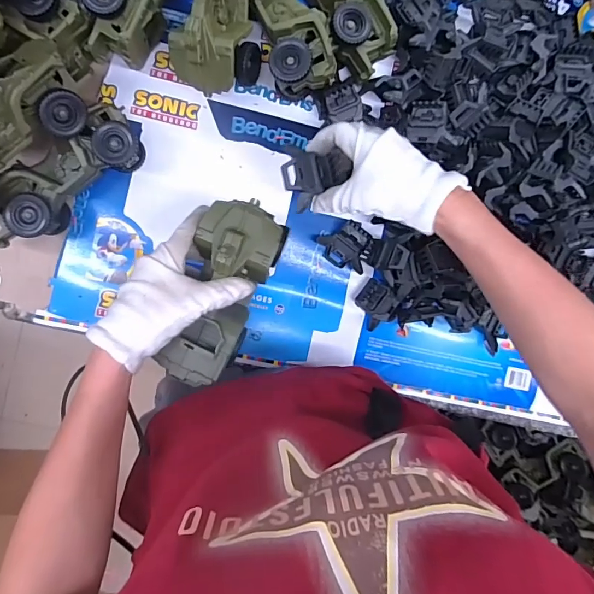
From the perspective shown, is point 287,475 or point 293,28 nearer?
point 287,475

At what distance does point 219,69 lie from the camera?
1.376 feet

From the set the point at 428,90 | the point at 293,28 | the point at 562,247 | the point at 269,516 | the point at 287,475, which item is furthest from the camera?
the point at 562,247

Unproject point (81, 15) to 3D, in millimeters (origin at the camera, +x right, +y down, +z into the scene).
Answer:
(-220, -287, 396)

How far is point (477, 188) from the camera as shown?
1.659 ft

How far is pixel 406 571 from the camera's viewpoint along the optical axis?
0.206 meters

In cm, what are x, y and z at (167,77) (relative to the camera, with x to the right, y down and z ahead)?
(-15.6, -26.4, 48.3)

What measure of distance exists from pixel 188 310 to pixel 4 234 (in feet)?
0.768

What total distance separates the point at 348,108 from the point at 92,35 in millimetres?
292

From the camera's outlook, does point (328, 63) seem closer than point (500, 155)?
Yes

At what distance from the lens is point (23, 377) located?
3.824 ft

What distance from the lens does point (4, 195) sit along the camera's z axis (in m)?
0.404

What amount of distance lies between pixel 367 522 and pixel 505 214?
42.3 centimetres

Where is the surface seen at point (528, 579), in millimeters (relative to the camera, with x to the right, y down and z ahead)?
(98, 120, 205)

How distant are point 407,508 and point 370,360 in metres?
0.335

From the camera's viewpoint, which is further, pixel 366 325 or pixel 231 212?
pixel 366 325

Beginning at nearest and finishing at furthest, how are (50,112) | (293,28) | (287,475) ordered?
(287,475), (50,112), (293,28)

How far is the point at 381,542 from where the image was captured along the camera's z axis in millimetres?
221

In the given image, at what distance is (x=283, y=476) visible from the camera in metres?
0.298

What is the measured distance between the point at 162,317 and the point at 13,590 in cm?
21.2

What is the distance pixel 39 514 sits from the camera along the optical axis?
1.062ft

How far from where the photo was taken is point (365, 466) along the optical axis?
27.8 cm

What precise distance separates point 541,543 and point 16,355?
1285mm
